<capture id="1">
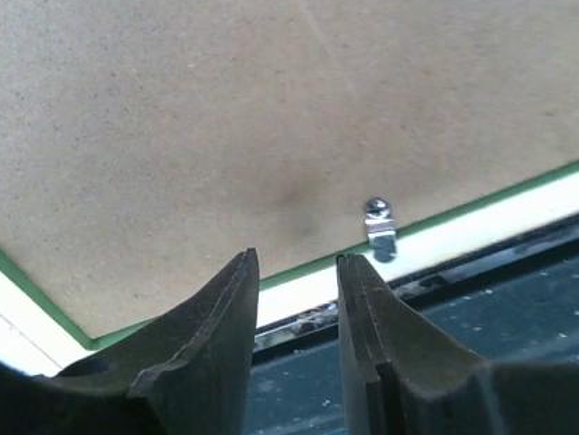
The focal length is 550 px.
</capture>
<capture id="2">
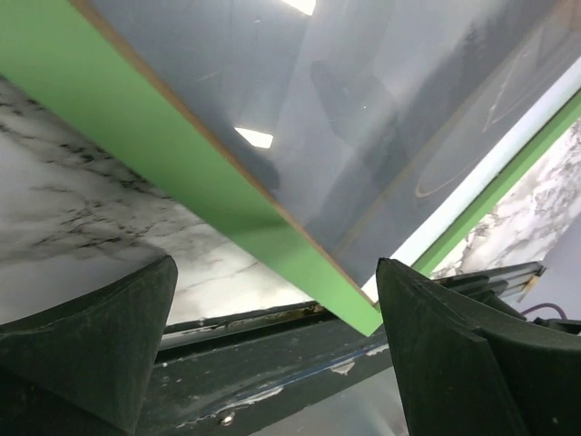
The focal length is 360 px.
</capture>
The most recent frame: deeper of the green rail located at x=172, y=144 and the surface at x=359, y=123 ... surface at x=359, y=123
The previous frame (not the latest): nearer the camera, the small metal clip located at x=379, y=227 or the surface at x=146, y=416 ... surface at x=146, y=416
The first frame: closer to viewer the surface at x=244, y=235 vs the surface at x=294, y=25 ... surface at x=294, y=25
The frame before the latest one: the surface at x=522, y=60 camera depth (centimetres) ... 13.8
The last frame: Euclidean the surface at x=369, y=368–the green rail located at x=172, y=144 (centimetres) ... 36.8
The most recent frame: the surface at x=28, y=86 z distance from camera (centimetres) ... 8.3
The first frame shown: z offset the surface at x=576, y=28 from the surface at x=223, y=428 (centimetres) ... 3.8
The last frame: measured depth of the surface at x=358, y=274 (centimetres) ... 23.9
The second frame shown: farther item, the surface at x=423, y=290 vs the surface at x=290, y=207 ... surface at x=290, y=207
